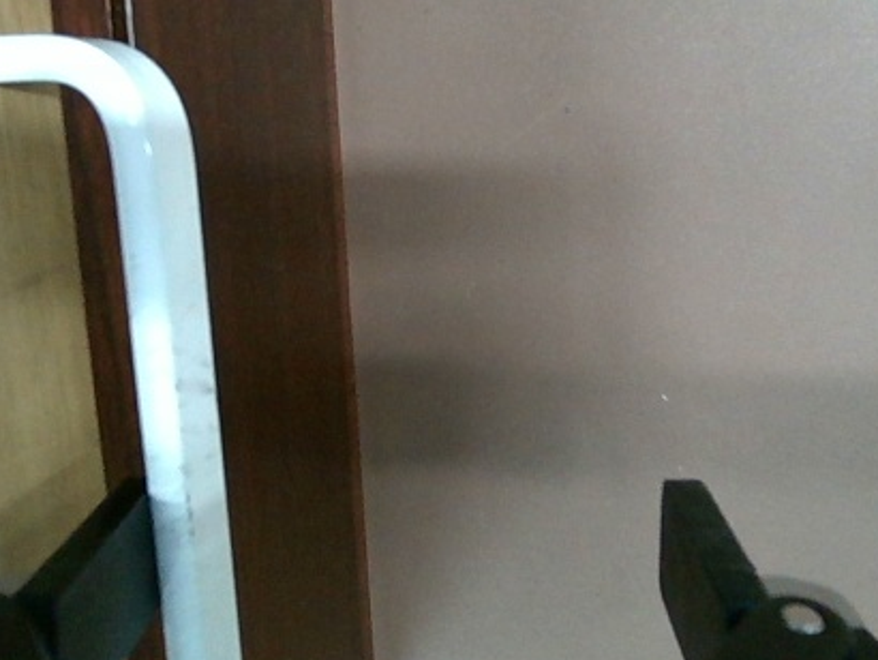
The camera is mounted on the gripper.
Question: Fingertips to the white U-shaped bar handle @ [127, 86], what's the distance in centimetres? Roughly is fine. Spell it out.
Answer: ten centimetres

